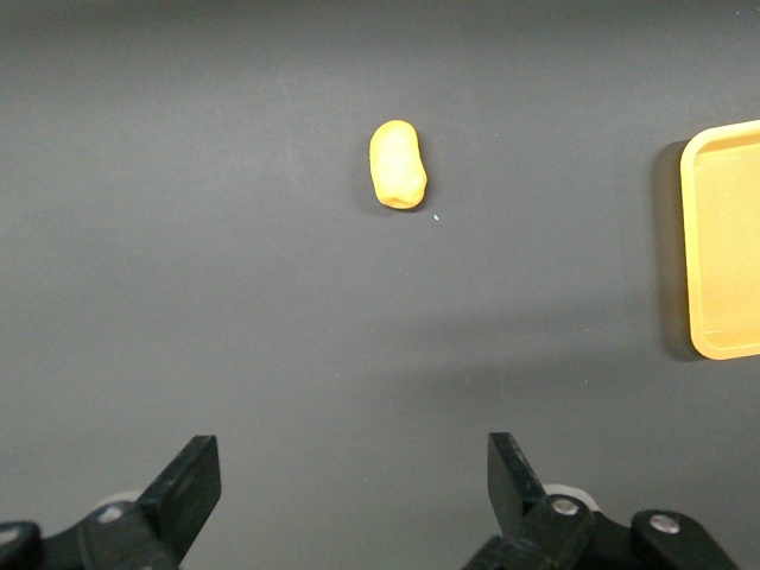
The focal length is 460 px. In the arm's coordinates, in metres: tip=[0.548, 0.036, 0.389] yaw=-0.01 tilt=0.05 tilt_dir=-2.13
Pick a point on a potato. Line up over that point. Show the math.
Potato: at (397, 169)
Spot straight below the gripper: (383, 299)
Error right in the image ≈ 0.019 m
Error up in the image ≈ 0.146 m
Image right, in the arm's axes = (cos(yaw), sin(yaw)) = (cos(-0.01), sin(-0.01)) = (1.000, -0.010)
Image up, in the arm's axes = (-sin(yaw), cos(yaw)) = (0.010, 1.000)
Move = error right × image right + error up × image up = 0.019 × (1.000, -0.010) + 0.146 × (0.010, 1.000) = (0.020, 0.146) m
Target = tip + move = (0.548, 0.036) + (0.020, 0.146) = (0.568, 0.182) m
Distance to move = √(0.020² + 0.146²) = 0.147 m
Lined up already (within 0.02 m)? 0.147 ≥ 0.02, so no
